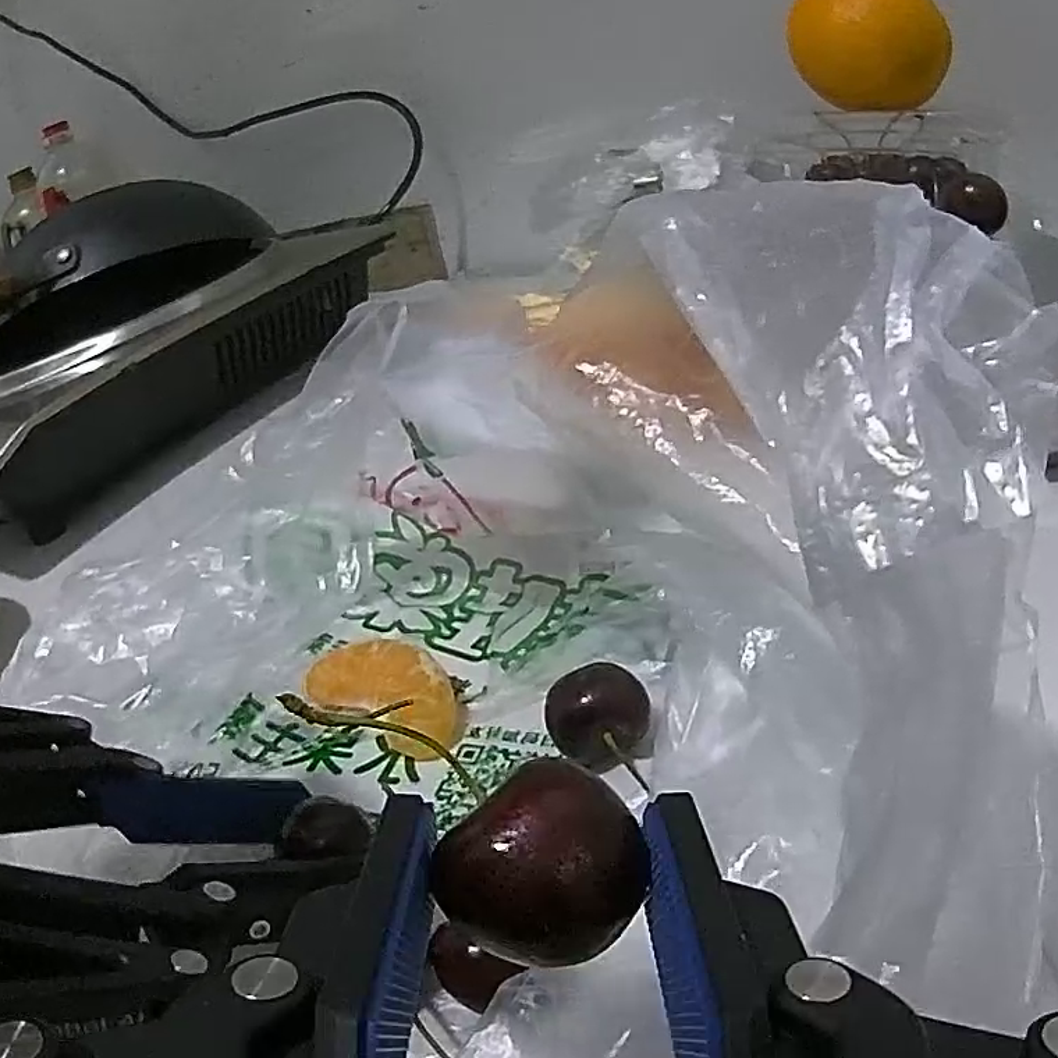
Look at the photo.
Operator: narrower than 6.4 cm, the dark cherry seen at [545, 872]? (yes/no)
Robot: yes
